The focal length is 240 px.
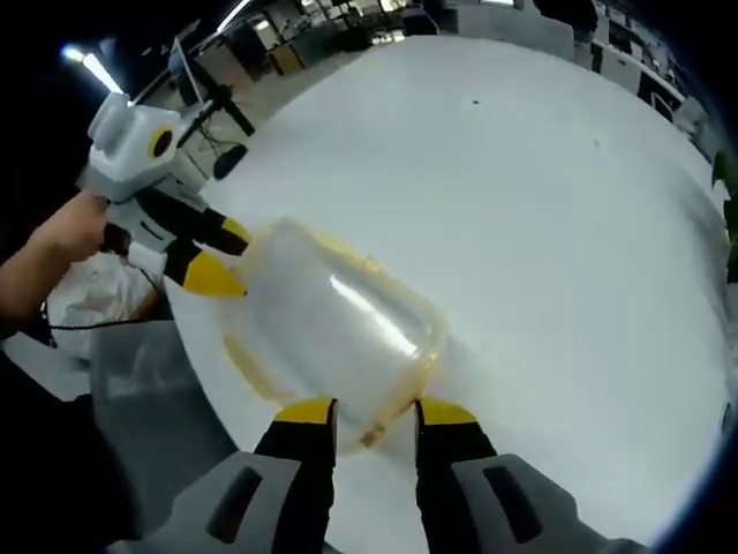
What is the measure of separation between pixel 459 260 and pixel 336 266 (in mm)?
124

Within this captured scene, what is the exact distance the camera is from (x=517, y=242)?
8.01 inches

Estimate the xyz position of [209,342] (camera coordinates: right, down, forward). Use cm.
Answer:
(-22.6, 8.0, 27.5)

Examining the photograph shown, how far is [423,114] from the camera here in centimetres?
31.3

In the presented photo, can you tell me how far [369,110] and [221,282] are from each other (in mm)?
390

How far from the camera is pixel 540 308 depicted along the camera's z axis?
177mm

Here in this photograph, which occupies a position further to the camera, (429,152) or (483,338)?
(429,152)

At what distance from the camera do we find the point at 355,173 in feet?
0.98

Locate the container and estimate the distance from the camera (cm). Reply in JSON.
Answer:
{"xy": [334, 317], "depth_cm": 23.1}

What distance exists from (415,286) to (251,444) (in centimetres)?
25.2

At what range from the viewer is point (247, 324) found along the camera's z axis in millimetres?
263

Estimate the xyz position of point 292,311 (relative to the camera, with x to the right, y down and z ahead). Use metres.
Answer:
(-0.086, 0.029, 0.249)

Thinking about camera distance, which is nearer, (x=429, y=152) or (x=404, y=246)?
(x=404, y=246)

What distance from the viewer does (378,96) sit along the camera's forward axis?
37.5 centimetres

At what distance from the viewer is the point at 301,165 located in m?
0.34

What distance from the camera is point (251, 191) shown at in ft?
1.20

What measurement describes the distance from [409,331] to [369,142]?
0.28m

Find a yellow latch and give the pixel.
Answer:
[370, 438]

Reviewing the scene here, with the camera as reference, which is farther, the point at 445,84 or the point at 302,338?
the point at 445,84
